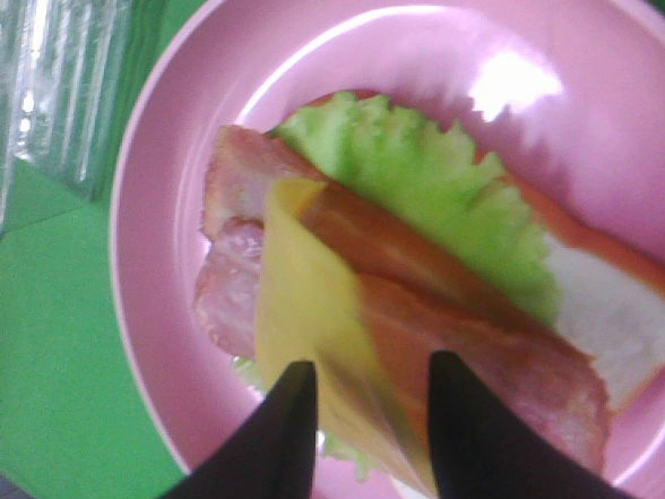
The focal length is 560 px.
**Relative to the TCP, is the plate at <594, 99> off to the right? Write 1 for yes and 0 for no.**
1

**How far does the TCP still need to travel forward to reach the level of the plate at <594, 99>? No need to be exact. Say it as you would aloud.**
Six centimetres.

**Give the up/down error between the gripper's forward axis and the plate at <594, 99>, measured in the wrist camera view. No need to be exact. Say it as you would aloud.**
Up: six centimetres.

